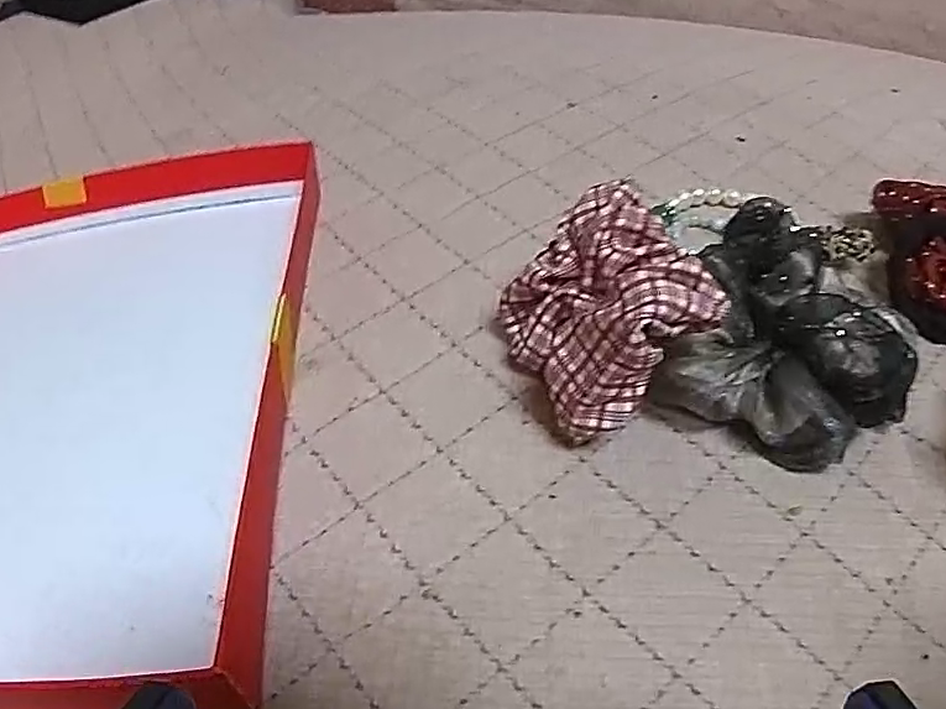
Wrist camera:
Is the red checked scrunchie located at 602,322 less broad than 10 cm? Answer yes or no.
yes

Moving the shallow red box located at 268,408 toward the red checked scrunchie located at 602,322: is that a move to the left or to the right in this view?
right

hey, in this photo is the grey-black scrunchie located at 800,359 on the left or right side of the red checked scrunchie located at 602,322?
right

